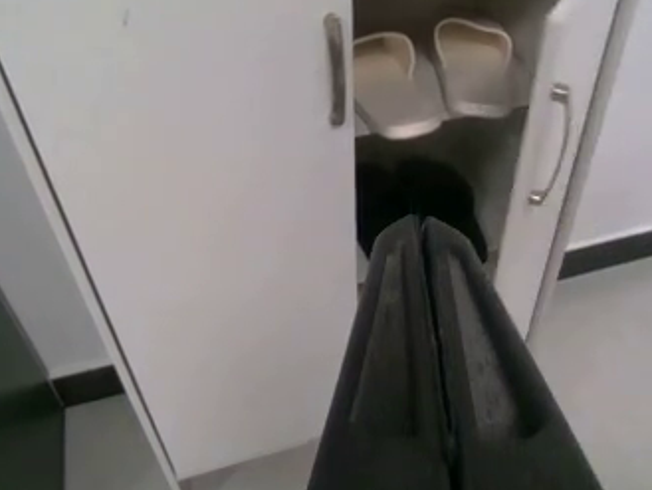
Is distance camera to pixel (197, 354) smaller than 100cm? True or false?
true
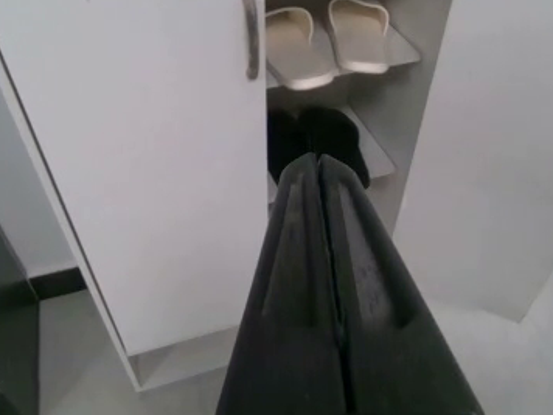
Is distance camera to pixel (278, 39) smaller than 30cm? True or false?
false
